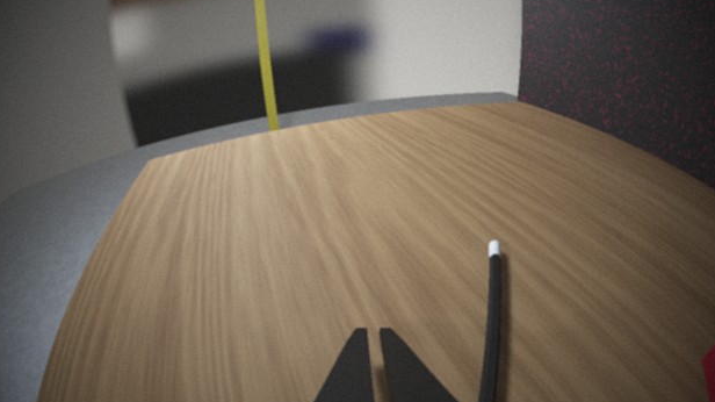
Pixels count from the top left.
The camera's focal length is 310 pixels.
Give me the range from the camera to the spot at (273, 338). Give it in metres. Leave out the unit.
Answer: 0.142
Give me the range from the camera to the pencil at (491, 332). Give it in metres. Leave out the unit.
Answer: 0.128
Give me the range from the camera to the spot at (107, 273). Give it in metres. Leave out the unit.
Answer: 0.181
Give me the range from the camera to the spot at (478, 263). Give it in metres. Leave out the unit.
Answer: 0.182
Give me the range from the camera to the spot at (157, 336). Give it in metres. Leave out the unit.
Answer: 0.138
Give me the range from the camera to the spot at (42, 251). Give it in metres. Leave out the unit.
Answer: 1.439
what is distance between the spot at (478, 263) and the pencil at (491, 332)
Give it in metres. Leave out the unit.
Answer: 0.060
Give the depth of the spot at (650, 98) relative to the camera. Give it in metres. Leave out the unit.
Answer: 0.316
